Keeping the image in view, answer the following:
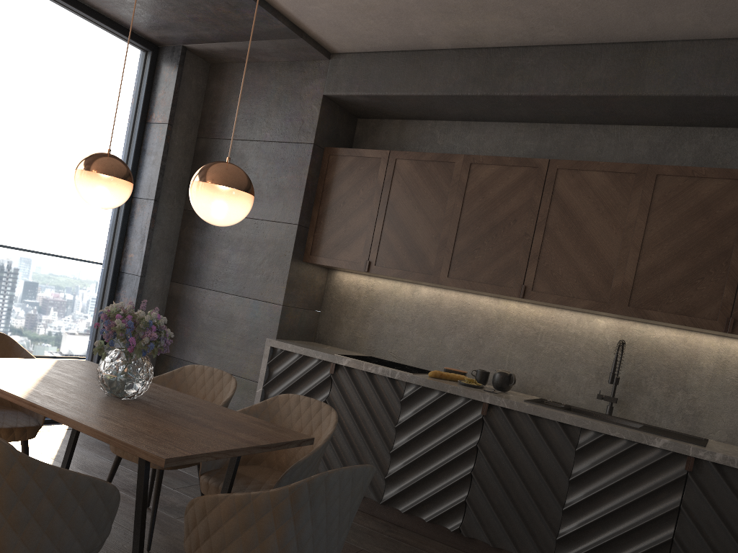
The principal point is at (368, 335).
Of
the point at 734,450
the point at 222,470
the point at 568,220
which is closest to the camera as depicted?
the point at 222,470

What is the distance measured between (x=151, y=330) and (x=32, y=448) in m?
2.18

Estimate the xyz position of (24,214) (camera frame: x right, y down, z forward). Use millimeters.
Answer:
(-2382, -835, 4406)

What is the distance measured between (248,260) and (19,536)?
3.31m

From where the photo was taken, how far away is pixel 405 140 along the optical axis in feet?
15.7

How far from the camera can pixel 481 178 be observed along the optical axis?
4.10 metres

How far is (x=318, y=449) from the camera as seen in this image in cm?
272

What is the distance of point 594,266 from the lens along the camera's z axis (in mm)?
3717

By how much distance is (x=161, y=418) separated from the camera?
236cm

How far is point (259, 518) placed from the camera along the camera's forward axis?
1852mm

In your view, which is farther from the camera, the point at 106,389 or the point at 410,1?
the point at 410,1

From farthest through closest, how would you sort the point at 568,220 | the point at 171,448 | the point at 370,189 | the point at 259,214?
the point at 259,214 → the point at 370,189 → the point at 568,220 → the point at 171,448

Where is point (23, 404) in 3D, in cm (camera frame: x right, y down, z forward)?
(-122, 25, 225)

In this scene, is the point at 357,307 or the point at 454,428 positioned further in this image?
the point at 357,307

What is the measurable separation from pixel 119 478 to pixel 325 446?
5.76 ft

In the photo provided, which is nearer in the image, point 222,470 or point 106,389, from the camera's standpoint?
point 106,389

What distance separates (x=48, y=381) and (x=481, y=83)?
3012mm

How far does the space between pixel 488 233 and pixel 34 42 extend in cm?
327

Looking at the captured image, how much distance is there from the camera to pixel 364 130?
16.3 ft

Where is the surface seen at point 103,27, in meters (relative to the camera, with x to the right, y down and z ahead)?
(-1.93, -2.24, 4.63)

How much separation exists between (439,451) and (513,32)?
2.52 m

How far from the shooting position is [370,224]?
4.49m

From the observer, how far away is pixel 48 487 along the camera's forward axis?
5.74 feet
